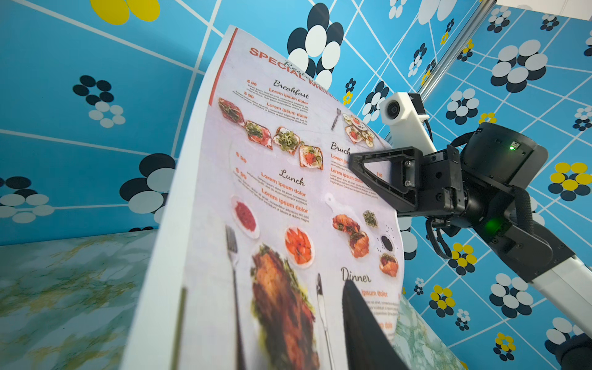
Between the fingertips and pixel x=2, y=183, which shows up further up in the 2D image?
In the 2D image, pixel x=2, y=183 appears further up.
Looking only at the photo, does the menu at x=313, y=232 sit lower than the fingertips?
No.
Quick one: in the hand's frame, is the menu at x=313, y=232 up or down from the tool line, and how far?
Go 0.8 in down.
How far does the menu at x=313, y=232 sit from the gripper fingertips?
2.5 in away.
